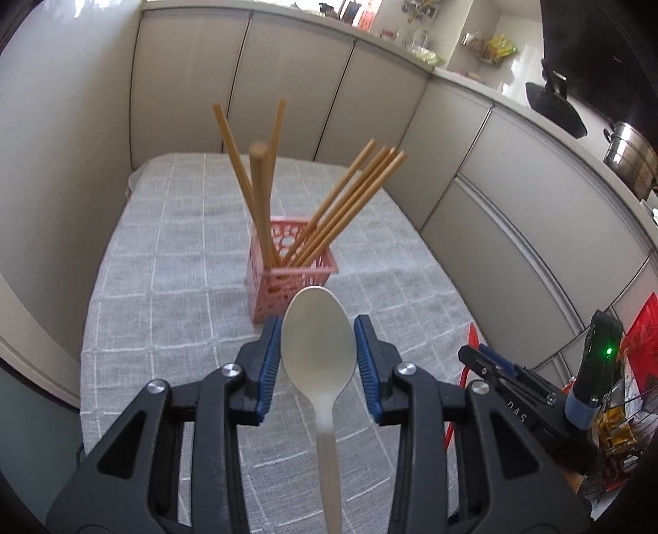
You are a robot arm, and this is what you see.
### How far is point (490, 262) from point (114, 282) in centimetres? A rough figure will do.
Best guess: 95 cm.

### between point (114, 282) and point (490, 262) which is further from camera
Point (490, 262) sits farther back.

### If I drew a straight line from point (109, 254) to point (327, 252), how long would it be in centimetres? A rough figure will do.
About 30 cm.

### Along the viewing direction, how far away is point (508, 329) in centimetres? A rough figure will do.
The camera is 63 cm from point (508, 329).

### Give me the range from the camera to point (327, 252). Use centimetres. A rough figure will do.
About 25 cm from the camera.

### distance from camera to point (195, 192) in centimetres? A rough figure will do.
Maybe 41 cm.

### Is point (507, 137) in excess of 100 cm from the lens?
No.

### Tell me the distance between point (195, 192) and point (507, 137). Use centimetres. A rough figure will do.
90 cm

